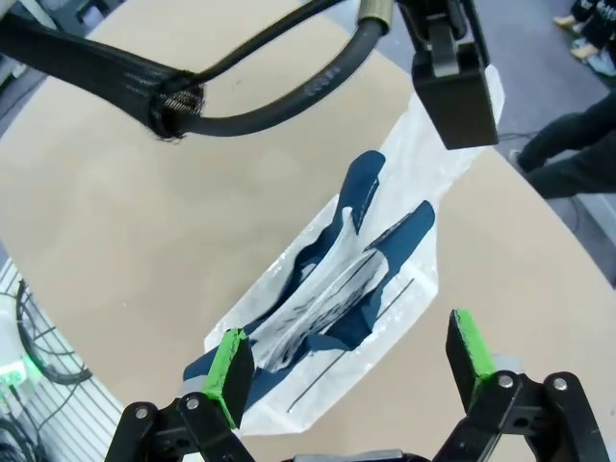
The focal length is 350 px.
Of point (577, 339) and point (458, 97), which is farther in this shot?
point (577, 339)

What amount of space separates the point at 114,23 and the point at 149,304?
54.7 cm

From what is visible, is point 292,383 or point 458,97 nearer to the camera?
point 458,97

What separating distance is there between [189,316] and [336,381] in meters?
0.191

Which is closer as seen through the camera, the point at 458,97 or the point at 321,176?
the point at 458,97

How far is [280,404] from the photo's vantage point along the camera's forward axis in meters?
0.379

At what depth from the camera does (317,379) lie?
38.3 cm

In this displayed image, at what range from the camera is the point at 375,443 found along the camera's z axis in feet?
1.191

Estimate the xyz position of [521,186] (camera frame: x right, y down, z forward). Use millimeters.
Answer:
(296, -75, 408)

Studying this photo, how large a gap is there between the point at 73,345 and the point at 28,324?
0.911ft

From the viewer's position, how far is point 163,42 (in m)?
0.501

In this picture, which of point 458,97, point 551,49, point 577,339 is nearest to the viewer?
point 458,97

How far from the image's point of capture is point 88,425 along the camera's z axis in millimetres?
526

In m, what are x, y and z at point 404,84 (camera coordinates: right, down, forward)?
(0.145, -0.223, 0.450)

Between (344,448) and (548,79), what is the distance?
2098 millimetres

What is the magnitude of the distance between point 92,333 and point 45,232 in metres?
0.175

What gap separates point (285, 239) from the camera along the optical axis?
1.370 feet

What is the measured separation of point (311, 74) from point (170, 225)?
0.286 meters

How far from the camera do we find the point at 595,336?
14.21 inches

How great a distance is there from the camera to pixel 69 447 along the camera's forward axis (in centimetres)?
51.8

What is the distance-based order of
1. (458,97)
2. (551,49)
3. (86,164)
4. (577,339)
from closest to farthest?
(458,97), (577,339), (86,164), (551,49)

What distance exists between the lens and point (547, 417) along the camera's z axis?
7.8 cm

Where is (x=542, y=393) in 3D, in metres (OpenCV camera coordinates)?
(0.075, 0.047, 0.084)
